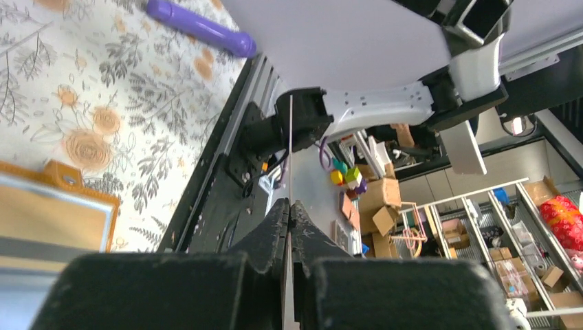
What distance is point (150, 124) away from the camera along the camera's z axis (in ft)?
1.151

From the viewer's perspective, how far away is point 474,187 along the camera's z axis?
4.346 metres

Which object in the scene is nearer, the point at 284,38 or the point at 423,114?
the point at 423,114

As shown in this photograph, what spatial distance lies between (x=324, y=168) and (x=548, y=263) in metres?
3.746

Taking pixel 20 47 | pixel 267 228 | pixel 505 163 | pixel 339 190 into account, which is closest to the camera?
pixel 267 228

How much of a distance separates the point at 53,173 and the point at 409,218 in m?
4.554

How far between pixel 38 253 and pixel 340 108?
1.266 feet

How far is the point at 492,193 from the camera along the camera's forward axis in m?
3.990

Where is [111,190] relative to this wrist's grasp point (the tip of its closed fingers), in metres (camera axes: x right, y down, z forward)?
(-0.172, 0.003, 0.133)

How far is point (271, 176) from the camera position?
0.559 m

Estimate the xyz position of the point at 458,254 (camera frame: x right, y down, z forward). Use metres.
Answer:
(2.194, 1.134, 3.874)

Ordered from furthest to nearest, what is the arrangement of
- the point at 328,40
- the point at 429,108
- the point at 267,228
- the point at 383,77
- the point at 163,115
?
the point at 383,77 → the point at 328,40 → the point at 429,108 → the point at 163,115 → the point at 267,228

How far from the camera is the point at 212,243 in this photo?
0.375 metres

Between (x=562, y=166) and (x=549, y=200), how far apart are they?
583mm

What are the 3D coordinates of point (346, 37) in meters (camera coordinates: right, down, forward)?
(0.126, -0.305, 0.686)

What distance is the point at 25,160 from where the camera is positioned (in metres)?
0.229

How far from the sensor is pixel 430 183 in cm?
491.7

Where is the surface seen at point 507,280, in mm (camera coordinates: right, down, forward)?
(2418, 1264, 3299)

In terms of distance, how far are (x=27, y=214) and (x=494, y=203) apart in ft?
15.412

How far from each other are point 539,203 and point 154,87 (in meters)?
4.553

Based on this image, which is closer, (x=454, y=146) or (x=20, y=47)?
(x=20, y=47)

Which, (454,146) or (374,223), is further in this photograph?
(374,223)

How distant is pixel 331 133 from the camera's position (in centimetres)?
46.3

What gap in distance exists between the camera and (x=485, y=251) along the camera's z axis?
361.6 cm

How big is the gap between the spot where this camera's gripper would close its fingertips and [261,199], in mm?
356

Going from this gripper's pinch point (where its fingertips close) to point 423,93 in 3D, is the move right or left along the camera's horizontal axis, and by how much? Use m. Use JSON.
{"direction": "right", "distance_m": 0.212}

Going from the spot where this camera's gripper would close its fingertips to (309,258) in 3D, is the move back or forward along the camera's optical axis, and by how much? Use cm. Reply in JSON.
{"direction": "back", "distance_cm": 7.3}
